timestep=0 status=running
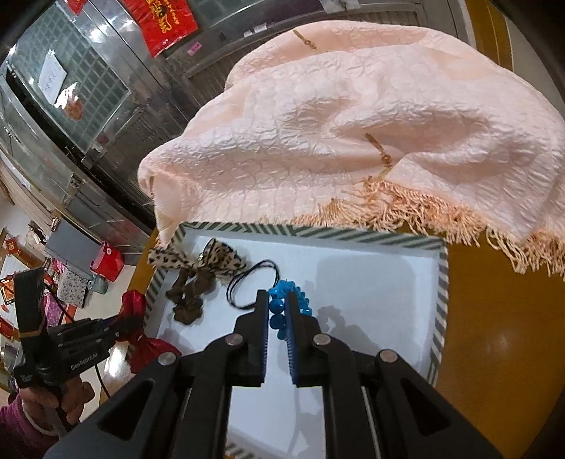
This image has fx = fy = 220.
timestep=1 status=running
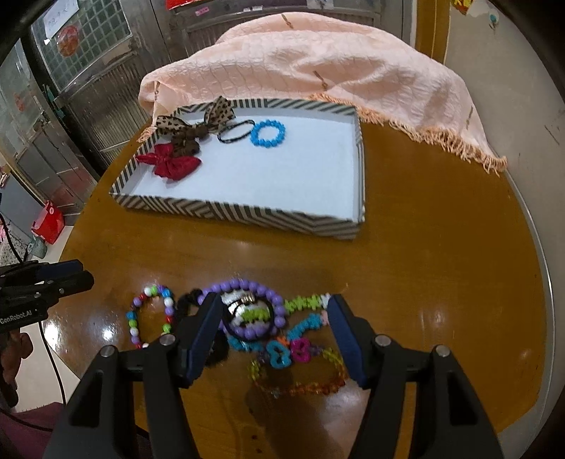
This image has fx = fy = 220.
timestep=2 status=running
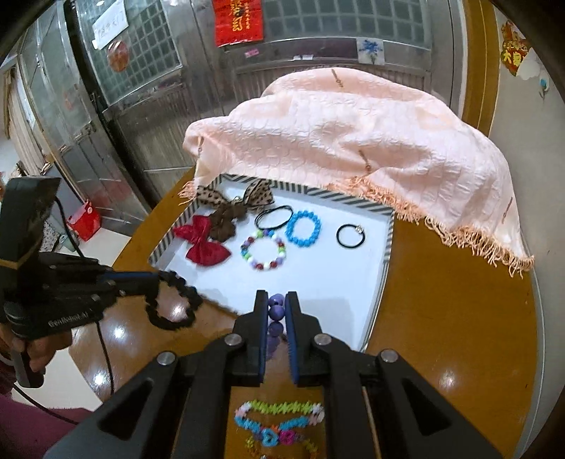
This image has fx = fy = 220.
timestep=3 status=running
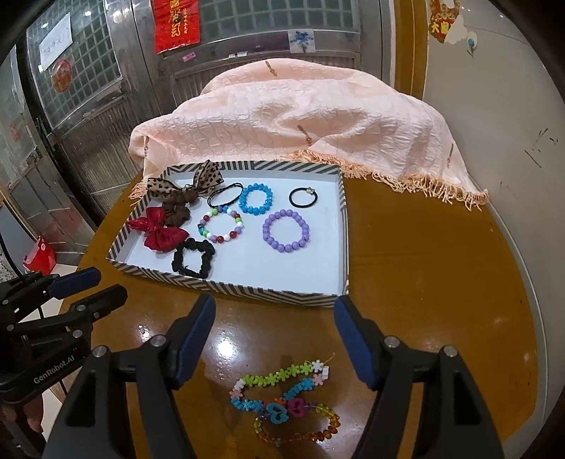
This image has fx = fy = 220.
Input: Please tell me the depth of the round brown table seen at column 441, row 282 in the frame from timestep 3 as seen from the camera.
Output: Looking through the camera, the round brown table seen at column 441, row 282 in the frame from timestep 3 is about 21.6 cm away.
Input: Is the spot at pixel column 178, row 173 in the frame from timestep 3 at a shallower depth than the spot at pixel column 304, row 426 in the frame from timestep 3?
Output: no
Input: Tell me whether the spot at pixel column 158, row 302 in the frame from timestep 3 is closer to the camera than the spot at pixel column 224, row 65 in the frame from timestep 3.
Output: yes
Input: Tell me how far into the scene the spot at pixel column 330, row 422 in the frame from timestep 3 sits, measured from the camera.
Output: The distance from the camera to the spot at pixel column 330, row 422 in the frame from timestep 3 is 14.4 cm.
